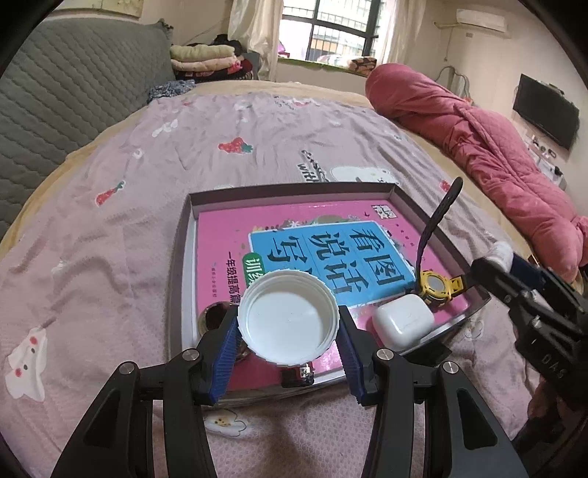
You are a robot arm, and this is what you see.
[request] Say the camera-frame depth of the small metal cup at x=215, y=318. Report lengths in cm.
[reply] 14.2cm
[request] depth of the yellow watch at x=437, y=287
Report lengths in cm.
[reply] 19.8cm
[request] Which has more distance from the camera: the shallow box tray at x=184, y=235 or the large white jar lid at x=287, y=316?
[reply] the shallow box tray
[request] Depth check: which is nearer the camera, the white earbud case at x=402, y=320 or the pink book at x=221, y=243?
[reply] the white earbud case
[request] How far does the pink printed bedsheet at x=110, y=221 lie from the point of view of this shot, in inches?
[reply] 9.0in
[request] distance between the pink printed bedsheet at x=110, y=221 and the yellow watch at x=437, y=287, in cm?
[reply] 40.0cm
